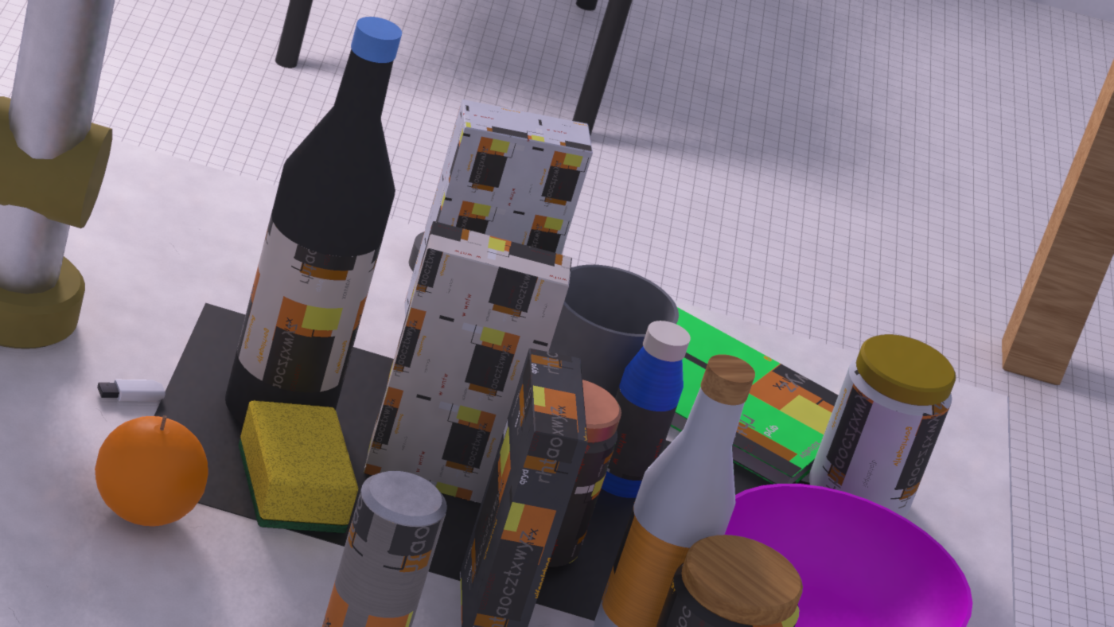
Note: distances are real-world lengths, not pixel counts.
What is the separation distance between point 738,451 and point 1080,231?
5.026 feet

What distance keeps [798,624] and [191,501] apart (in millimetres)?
419

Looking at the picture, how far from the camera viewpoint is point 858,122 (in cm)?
433.8

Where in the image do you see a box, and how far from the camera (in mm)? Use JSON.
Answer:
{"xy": [465, 356], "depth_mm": 2142}

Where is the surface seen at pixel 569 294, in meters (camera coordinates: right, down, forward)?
(0.009, -0.014, 2.296)

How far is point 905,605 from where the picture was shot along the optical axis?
2.208 m

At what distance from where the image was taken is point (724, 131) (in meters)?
4.212

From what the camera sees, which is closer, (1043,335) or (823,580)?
(823,580)

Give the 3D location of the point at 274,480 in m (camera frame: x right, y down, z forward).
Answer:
(-0.182, 0.108, 2.095)

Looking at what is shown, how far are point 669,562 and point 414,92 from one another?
6.943 ft

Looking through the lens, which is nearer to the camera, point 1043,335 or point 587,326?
point 587,326

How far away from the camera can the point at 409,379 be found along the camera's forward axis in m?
2.154

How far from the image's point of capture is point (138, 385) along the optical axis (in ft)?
7.208

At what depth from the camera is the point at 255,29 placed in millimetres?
4110

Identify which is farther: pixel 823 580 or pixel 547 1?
pixel 547 1

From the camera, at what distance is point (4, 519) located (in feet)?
6.722

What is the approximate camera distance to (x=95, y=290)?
230.0 cm

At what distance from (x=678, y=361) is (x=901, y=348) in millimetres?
176
